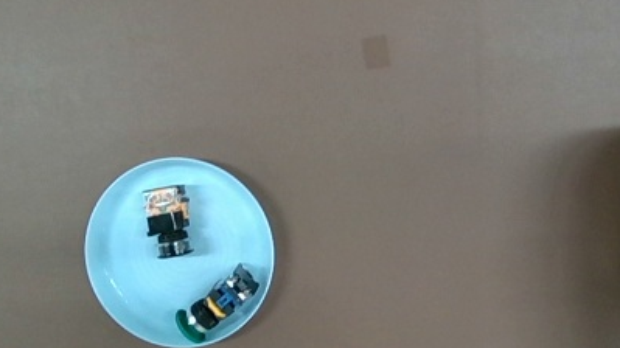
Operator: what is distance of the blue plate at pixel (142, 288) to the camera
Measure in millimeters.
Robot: Roughly 594 millimeters from the viewpoint.
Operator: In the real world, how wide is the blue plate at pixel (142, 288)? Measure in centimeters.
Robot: roughly 18.4 centimeters
